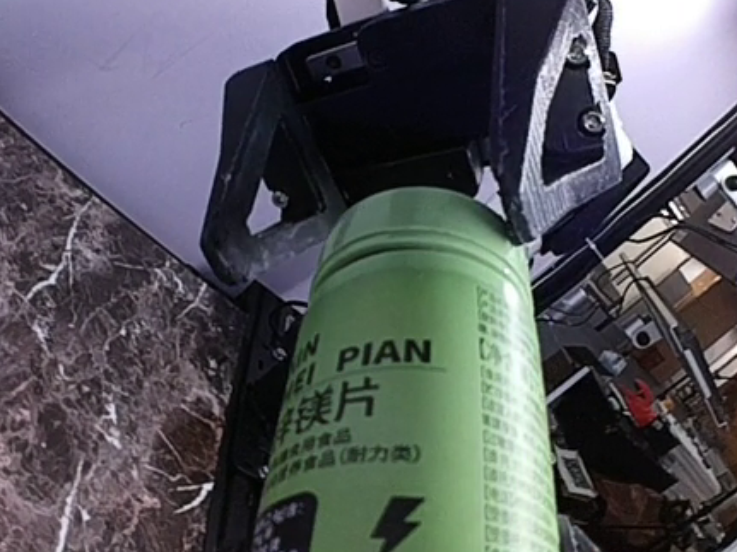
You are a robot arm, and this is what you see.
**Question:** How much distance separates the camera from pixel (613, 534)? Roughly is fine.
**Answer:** 316 cm or so.

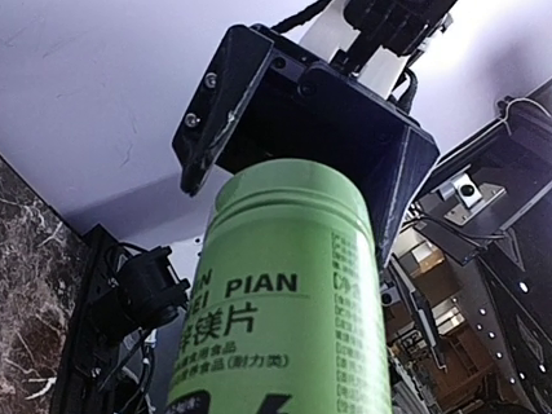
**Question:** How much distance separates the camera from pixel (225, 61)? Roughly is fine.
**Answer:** 16 cm or so.

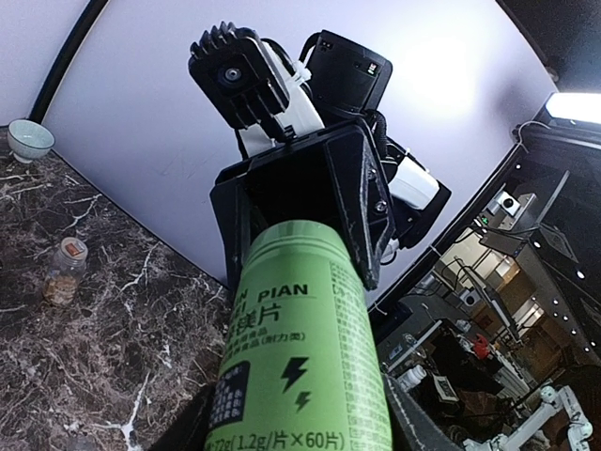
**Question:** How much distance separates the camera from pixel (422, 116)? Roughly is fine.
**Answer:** 63 cm or so.

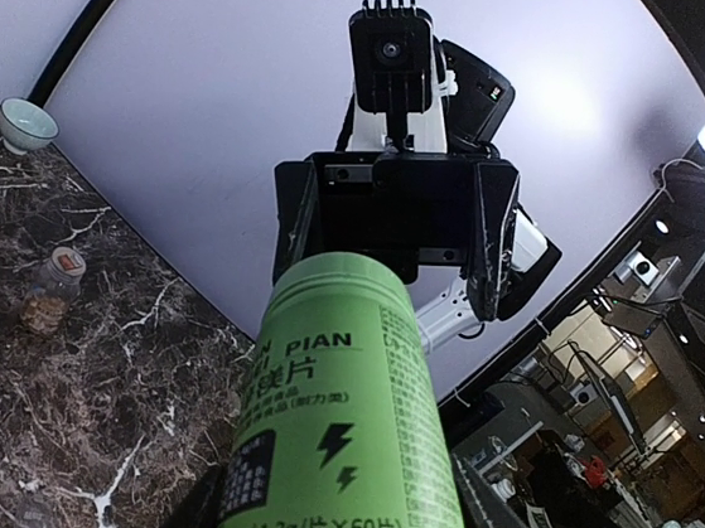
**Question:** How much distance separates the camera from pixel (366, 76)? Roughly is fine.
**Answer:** 18 cm or so.

